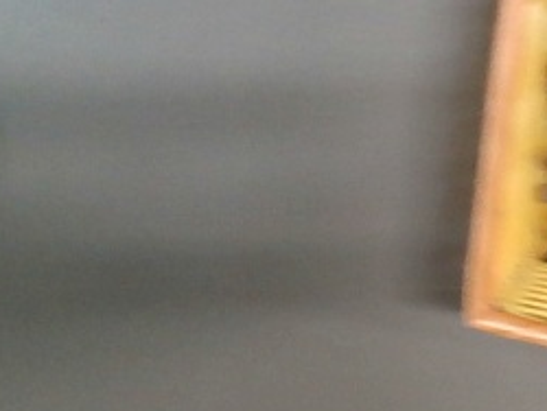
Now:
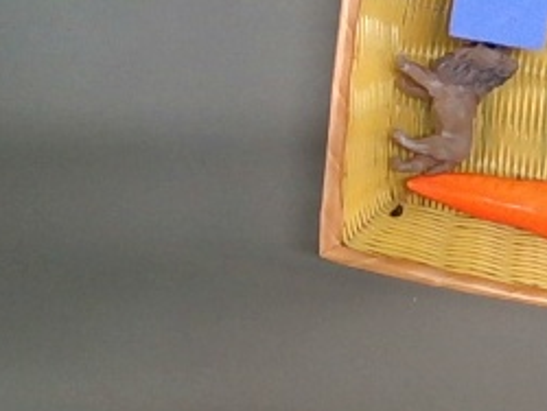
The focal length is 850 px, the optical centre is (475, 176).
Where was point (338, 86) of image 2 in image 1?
[496, 94]
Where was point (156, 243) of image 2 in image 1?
[222, 300]
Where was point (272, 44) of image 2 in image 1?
[380, 36]
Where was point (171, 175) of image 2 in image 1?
[243, 212]
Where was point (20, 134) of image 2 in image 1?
[36, 159]
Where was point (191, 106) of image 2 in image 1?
[270, 119]
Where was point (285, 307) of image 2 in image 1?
[393, 378]
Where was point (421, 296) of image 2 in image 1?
out of view
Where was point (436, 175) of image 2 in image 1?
out of view
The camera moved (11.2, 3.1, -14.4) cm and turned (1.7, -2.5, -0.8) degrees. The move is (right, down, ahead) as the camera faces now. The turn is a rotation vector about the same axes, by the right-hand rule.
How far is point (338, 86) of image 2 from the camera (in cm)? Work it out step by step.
In image 1: (496, 94)
Lens distortion: small
With the camera's turn undone = (496, 94) rotated by (-1.7, 2.5, 0.8) degrees = (534, 120)
Shift in x = 534 - 338 = 196 px
Pixels from centre = 534 - 475 = 59 px
Depth = (focal length · move right - pixels from centre · move ahead) / shift = (850 · 11.2 - 59 · (-14.4)) / 196 = (9520 - (-849.6)) / 196 = 10369.6 / 196 = 52.9 cm
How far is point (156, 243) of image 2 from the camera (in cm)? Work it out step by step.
In image 1: (222, 300)
Lens distortion: small
With the camera's turn undone = (222, 300) rotated by (-1.7, 2.5, 0.8) degrees = (259, 321)
Shift in x = 259 - 156 = 103 px
Pixels from centre = 259 - 475 = -216 px
Depth = (focal length · move right - pixels from centre · move ahead) / shift = (850 · 11.2 - (-216) · (-14.4)) / 103 = (9520 - 3110.4) / 103 = 6409.6 / 103 = 62.2 cm
